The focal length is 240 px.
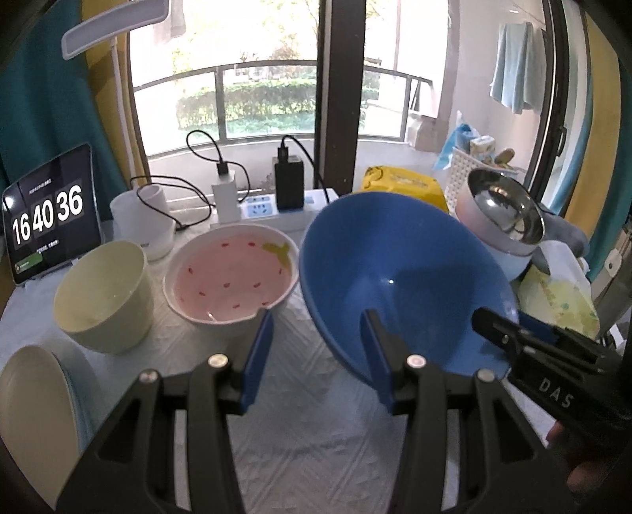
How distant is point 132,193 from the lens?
0.27m

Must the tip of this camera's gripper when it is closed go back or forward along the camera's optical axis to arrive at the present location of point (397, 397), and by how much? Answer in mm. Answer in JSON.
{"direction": "back", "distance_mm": 65}

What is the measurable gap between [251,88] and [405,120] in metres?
1.35

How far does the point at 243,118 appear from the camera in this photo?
1.34 meters

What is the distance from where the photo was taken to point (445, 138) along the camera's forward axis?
1.76m

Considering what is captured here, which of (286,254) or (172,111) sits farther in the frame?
(172,111)

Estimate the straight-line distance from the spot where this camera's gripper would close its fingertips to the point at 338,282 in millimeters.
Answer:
56

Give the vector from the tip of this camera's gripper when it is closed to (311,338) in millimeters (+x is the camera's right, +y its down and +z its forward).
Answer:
(-2, 38, 71)

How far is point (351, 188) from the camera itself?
0.48m

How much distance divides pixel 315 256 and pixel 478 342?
136mm

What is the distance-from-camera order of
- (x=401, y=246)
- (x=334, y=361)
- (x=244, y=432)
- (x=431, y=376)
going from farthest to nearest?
(x=401, y=246) > (x=334, y=361) > (x=244, y=432) > (x=431, y=376)

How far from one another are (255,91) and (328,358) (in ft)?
5.13

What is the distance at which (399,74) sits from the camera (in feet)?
5.04

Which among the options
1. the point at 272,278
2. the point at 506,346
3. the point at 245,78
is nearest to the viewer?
the point at 506,346

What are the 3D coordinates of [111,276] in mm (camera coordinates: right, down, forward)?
(-221, 24, 194)

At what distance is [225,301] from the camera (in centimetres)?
22.6

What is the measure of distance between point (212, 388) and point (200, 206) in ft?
1.15

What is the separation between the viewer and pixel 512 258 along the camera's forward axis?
7.38 inches

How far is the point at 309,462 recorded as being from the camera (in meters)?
0.12

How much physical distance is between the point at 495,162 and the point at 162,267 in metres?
0.53

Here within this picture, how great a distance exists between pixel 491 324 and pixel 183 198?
0.41 m

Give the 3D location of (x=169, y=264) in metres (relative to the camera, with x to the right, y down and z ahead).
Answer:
(-0.127, 0.008, 0.185)

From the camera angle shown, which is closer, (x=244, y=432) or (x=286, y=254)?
(x=244, y=432)

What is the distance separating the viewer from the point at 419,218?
199 millimetres

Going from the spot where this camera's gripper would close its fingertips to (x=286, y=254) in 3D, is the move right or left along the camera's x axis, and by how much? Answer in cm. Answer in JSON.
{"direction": "left", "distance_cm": 2.5}

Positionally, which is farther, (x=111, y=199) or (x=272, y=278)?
(x=111, y=199)

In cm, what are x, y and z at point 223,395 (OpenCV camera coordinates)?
(-2.9, 4.6, 6.5)
